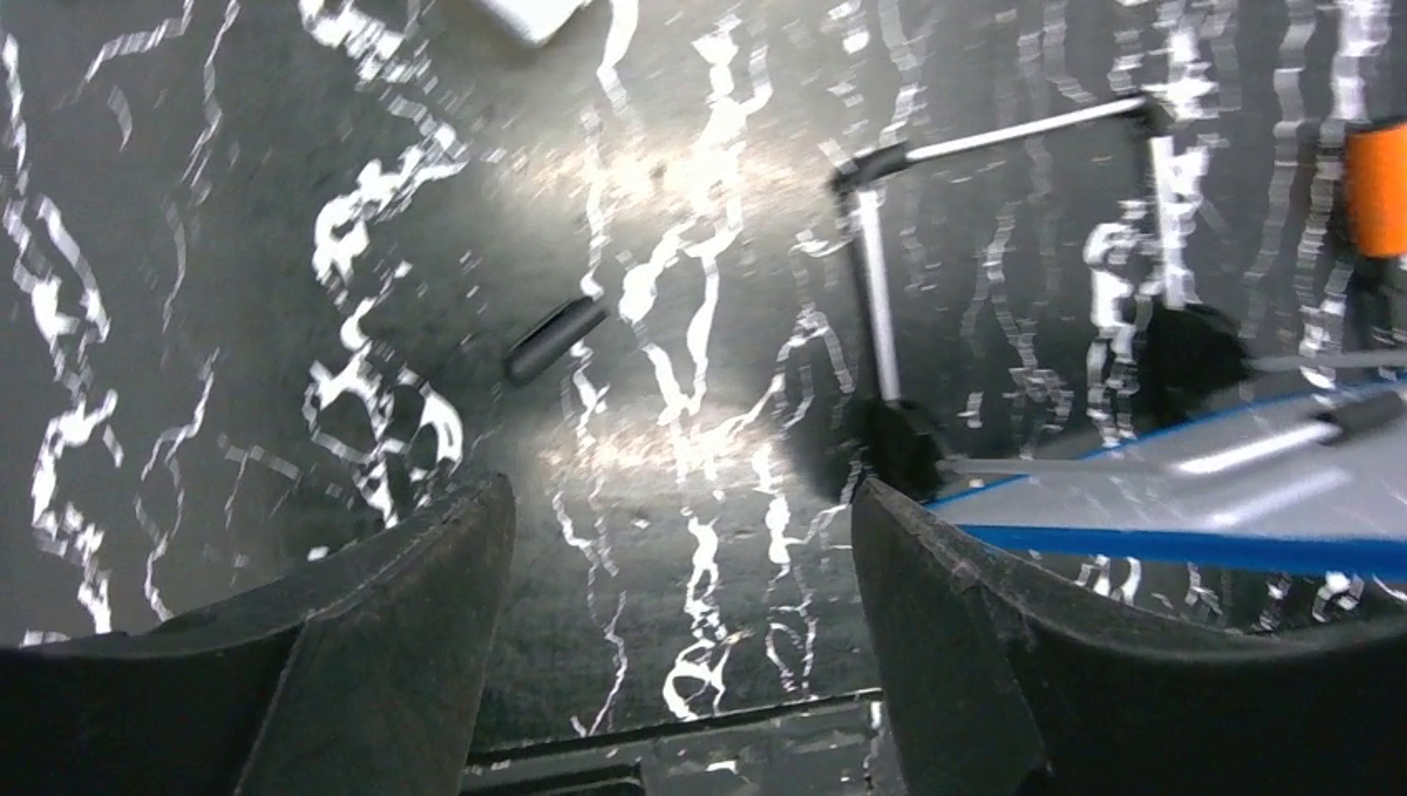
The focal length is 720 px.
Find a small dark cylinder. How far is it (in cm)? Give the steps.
Position in the image: (555, 337)
Opposite edges: (506, 378), (595, 300)
Apparent span = √((595 - 506)² + (378 - 300)²) = 118 px
Real span ≈ 4.3 cm
Distance = focal length · real span / apparent span = 720 · 4.3 / 118 = 26.2 cm
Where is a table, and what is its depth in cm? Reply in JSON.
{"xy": [199, 332], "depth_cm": 24.0}
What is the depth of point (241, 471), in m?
0.25
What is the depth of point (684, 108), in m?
0.27
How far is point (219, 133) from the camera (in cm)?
23.1
